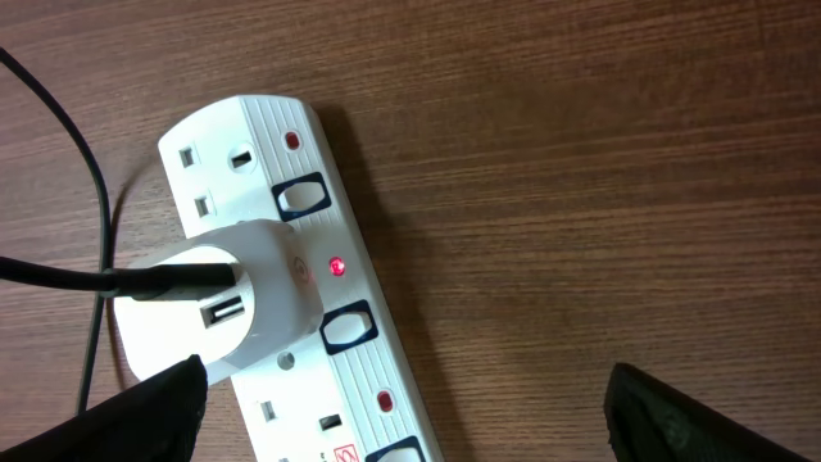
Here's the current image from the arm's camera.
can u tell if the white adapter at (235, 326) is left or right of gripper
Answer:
left
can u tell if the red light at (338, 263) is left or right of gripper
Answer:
left
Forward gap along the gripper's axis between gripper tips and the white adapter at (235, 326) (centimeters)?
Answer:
approx. 3.1 cm
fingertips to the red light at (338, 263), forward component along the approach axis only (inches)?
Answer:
approx. 2.8 in
